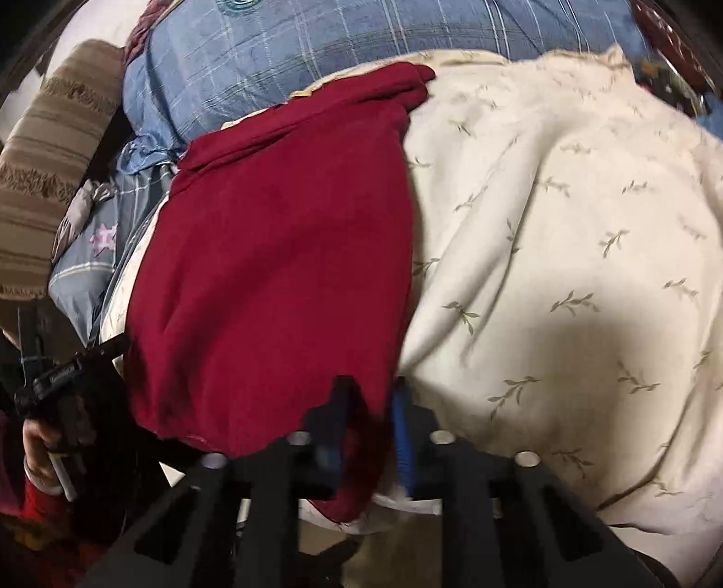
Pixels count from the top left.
(1) What is the depth value of the point at (185, 212), in cm?
Solution: 28.8
(2) Depth estimate for the point at (349, 326), please. Report lengths in cm.
Solution: 13.5
(3) Give an estimate of the distance between the point at (214, 363) and the point at (270, 78). Report lengths in cm.
Solution: 50.3
(4) is the point at (257, 351) behind the point at (425, 113) depth-wise
Solution: No.
(5) how far away is the point at (270, 78) from the camera in this shot
Report lengths in cm.
Solution: 38.8
(6) What is the distance between the camera and the point at (214, 363), in cm?
Solution: 17.0
